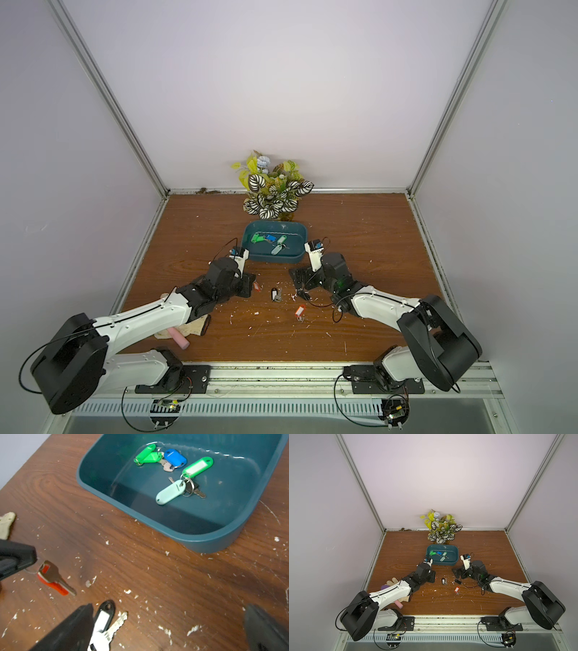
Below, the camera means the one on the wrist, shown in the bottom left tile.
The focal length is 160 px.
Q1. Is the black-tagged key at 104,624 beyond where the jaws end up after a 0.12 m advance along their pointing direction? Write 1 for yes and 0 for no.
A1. 0

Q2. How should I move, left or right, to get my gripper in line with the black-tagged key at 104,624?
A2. Left for the black-tagged key at 104,624.

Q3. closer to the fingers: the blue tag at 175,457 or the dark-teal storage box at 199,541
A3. That's the dark-teal storage box.

